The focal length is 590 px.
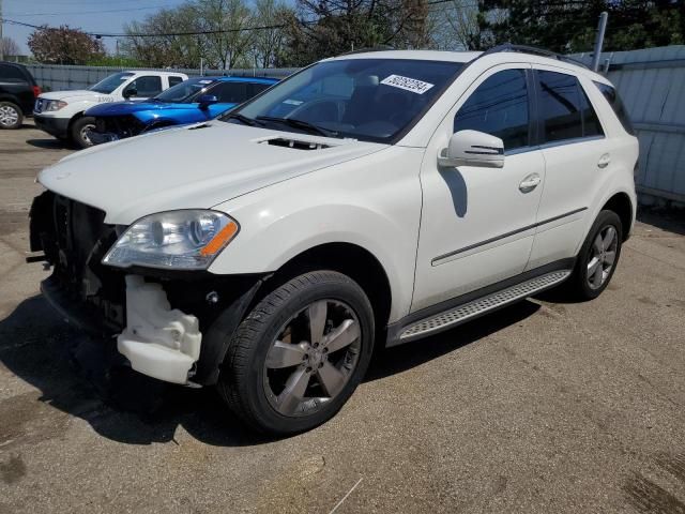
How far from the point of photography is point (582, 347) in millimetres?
3891

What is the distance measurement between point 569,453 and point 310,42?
27847mm

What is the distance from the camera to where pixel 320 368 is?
8.87ft

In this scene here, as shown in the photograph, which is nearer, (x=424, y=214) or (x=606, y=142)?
(x=424, y=214)

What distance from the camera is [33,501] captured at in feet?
7.29

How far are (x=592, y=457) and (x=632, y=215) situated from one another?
263 cm

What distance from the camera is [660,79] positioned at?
866cm

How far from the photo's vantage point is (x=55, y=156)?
11.8 metres

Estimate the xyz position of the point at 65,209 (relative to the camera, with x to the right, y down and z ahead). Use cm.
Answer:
(-126, -22, 271)

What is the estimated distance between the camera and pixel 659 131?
8.56 metres

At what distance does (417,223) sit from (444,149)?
0.42 m

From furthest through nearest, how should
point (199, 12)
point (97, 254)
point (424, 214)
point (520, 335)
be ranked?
point (199, 12) → point (520, 335) → point (424, 214) → point (97, 254)

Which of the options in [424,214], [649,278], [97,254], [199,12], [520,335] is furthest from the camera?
[199,12]

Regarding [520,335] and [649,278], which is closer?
[520,335]

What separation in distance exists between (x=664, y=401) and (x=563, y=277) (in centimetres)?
111

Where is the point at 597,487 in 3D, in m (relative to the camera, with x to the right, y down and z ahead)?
(1.08, 0.98, 2.52)

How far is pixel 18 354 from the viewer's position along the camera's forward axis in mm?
3289

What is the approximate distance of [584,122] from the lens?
411 cm

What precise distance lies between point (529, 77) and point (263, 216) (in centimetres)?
219

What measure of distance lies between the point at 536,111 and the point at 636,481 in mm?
2160

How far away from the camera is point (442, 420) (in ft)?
9.65

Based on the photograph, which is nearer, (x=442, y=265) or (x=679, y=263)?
(x=442, y=265)

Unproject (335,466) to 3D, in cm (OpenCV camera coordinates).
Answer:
(-3, 90, 254)
